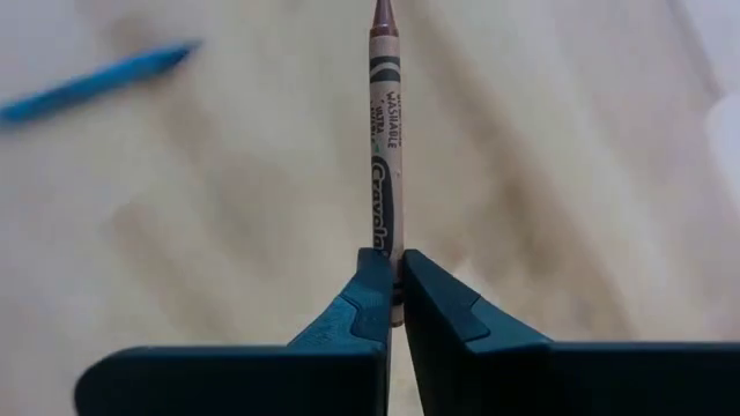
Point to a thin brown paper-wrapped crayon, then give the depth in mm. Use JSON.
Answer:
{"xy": [384, 151], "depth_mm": 100}

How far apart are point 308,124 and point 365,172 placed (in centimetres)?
3.4

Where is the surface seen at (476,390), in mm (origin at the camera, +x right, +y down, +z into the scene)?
(16, 27, 55)

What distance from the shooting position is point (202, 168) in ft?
0.565

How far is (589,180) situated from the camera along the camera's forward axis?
18.5 centimetres

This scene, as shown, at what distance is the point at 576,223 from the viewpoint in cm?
18.8

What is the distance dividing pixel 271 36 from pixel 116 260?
0.127 metres

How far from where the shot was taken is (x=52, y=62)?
0.525ft

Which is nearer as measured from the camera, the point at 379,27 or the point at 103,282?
the point at 379,27

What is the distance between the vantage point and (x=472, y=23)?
16.7 cm

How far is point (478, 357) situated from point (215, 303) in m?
0.160

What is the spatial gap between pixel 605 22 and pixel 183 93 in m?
0.193

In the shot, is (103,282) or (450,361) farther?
(103,282)

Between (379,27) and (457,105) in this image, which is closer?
(379,27)

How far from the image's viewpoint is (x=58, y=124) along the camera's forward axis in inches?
6.48

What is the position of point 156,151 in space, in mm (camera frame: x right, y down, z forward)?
(-95, -25, 169)

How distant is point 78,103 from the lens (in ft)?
0.535

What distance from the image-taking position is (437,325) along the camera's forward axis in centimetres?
7.1
